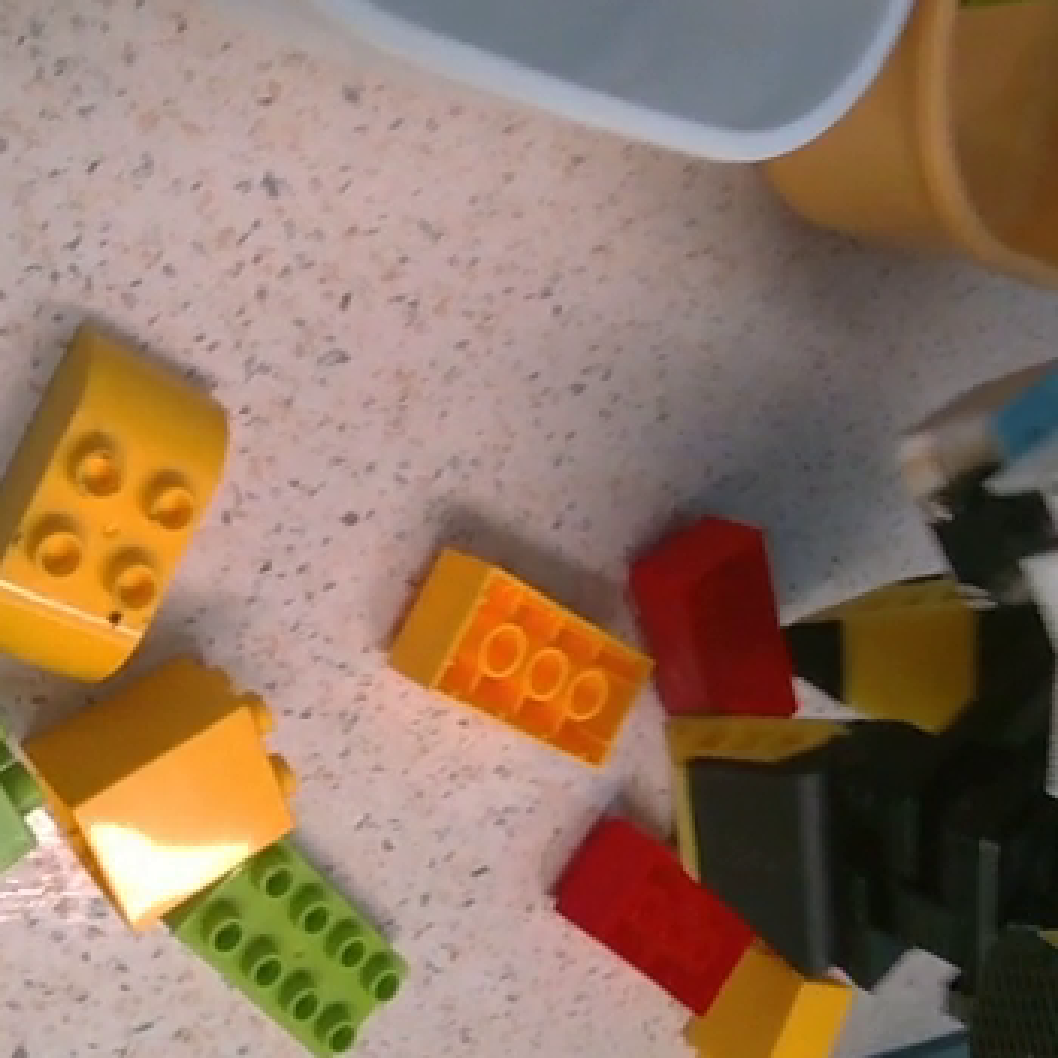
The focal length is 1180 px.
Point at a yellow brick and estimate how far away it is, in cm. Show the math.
Position in the image: (107, 488)
Edges: (23, 656), (167, 370)
Size in the image = √((167 − 23)² + (656 − 370)²) = 320 px
Physical size ≈ 6.0 cm
Distance from the camera = focal length × physical size / size in the image = 1180 × 6.0 / 320 = 22.1 cm
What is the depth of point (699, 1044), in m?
0.382
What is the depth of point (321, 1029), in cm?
28.3
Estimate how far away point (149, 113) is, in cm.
22.1
